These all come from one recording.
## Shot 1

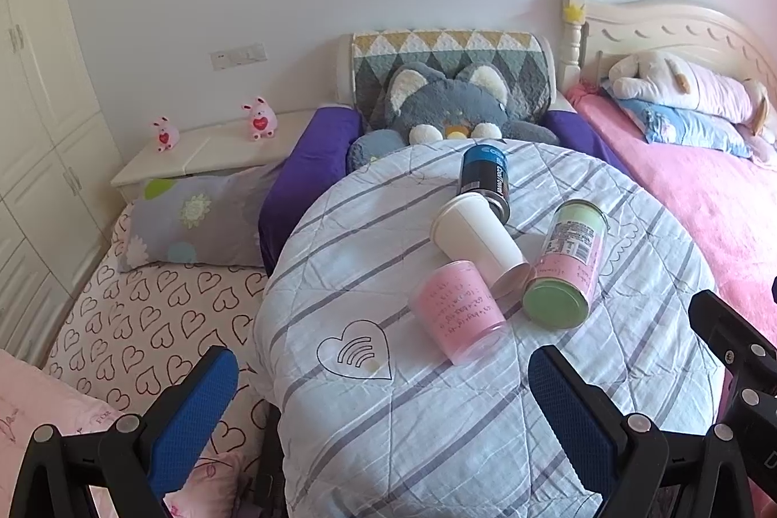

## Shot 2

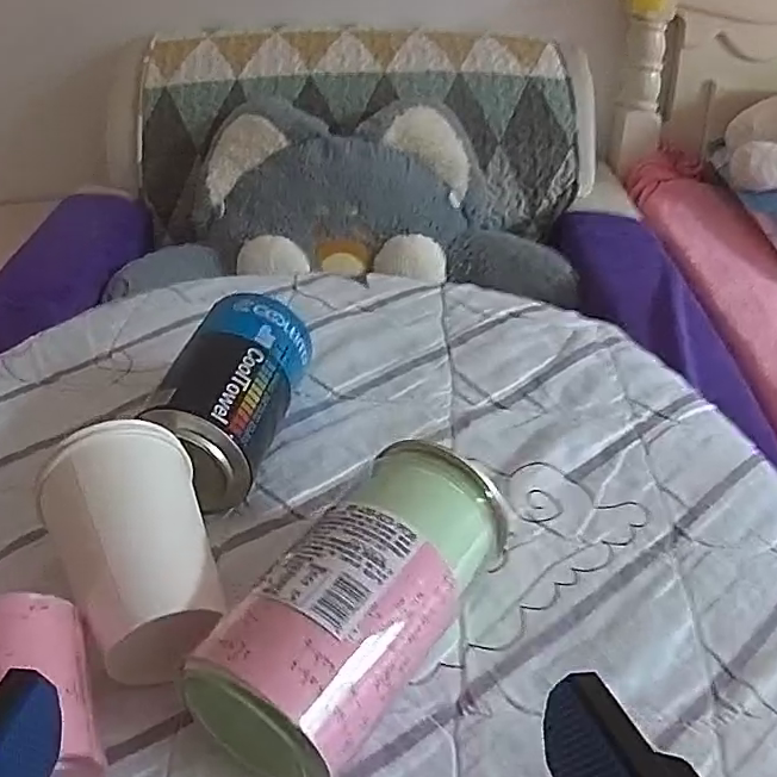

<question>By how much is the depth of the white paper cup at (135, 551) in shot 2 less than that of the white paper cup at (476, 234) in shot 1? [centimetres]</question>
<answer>5.0 cm.</answer>
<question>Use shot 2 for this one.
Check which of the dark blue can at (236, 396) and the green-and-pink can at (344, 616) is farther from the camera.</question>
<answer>The dark blue can.</answer>
